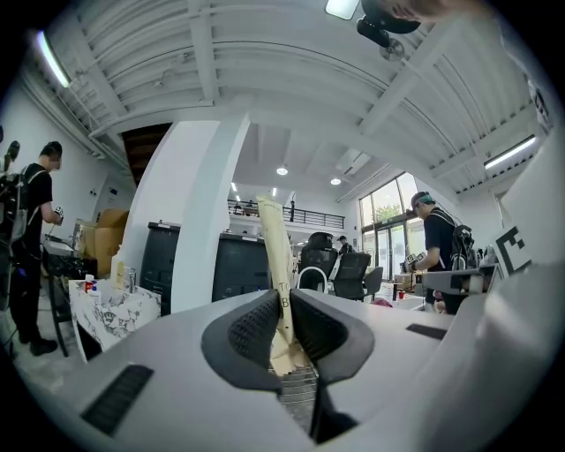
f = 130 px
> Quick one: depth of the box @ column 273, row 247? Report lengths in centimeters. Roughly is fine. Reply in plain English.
The depth of the box @ column 273, row 247 is 10 centimeters.
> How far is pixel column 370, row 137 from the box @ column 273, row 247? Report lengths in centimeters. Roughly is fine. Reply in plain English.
distance from pixel column 370, row 137 to the box @ column 273, row 247 is roughly 202 centimeters
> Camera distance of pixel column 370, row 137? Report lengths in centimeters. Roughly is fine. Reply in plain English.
Pixel column 370, row 137 sits 133 centimeters from the camera.
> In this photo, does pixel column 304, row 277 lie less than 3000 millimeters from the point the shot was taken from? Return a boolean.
True
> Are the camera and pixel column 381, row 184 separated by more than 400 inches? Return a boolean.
False
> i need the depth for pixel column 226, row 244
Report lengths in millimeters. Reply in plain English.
Pixel column 226, row 244 appears at a camera distance of 1067 millimeters.
